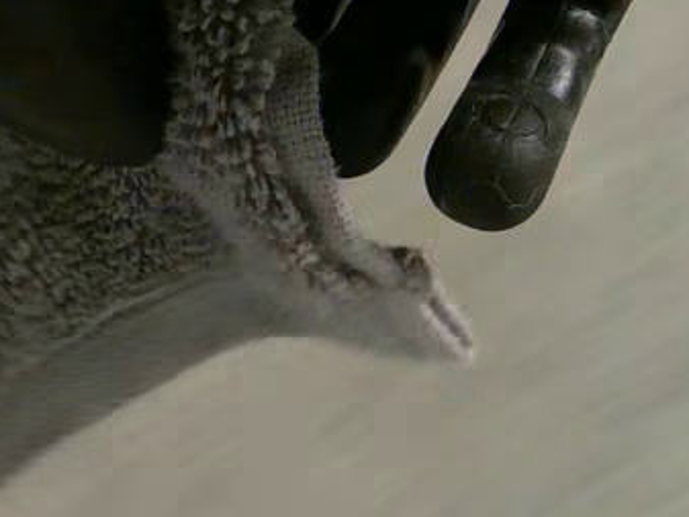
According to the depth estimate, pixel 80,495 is 0.569 metres from the camera.
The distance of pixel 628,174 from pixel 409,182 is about 0.161 metres.
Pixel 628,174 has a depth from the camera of 0.626 metres.
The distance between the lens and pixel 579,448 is 0.605 metres.
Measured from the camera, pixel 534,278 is 0.612 metres away.
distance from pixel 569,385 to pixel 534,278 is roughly 0.080 metres
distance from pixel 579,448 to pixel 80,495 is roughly 0.360 metres
